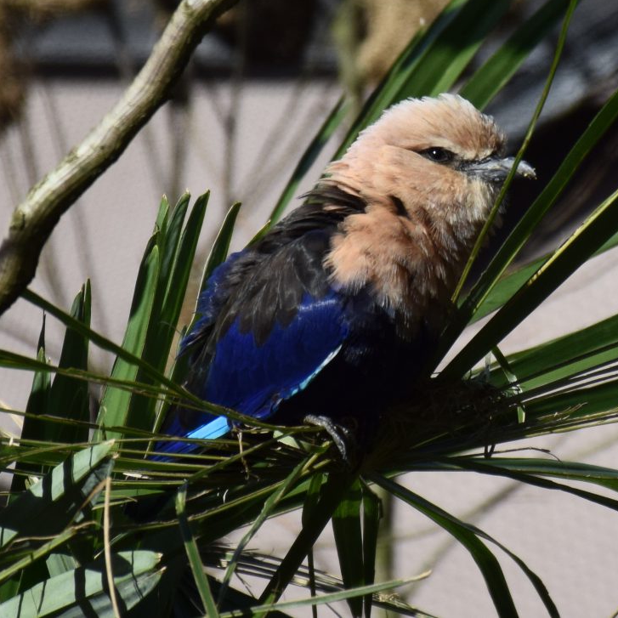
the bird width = 3.7 inches.
